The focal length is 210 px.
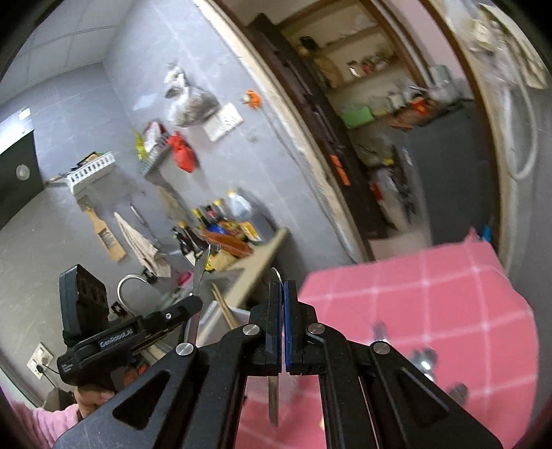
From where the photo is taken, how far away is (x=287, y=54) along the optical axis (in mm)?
1078

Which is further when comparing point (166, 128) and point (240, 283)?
point (166, 128)

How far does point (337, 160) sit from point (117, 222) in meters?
1.400

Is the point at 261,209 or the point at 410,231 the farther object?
the point at 410,231

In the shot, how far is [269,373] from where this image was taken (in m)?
0.067

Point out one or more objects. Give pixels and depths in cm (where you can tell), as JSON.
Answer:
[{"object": "flat steel utensil", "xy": [273, 397]}, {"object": "white utensil holder", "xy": [221, 325], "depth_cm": 30.4}, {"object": "peeler", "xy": [202, 269]}, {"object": "pink table", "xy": [431, 294], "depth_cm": 27.8}]

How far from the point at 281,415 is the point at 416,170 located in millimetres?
1075

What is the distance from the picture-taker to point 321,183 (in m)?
0.726

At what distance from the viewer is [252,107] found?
640mm

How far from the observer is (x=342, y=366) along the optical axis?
5.7cm

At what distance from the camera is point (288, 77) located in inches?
46.36

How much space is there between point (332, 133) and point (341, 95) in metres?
0.632

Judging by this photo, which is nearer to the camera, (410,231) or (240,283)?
(240,283)

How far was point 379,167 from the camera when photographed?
5.348 ft

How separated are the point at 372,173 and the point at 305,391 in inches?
65.82

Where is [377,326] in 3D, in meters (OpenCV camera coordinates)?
(0.170, 0.161, 0.309)

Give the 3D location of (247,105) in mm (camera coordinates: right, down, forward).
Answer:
(-101, -438, 635)

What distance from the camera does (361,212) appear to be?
1529mm
